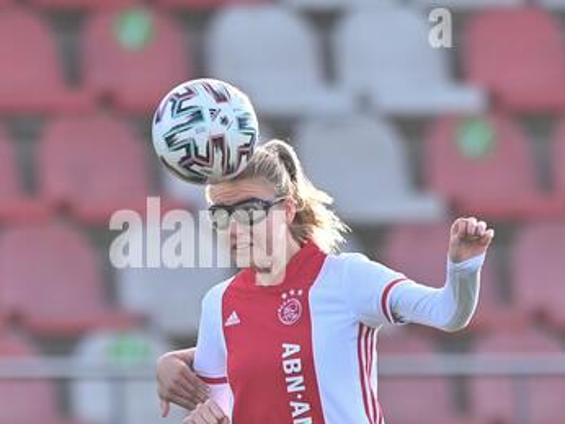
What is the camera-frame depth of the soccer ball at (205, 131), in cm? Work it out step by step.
Edge pixels: (151, 131), (259, 131)
Actual size across the line of sight ≈ 26.6 cm
Apparent size = 259 - 151 = 108 px
Focal length ≈ 3930 px
Depth = focal length * actual size / apparent size = 3930 * 26.6 / 108 = 967.9 cm
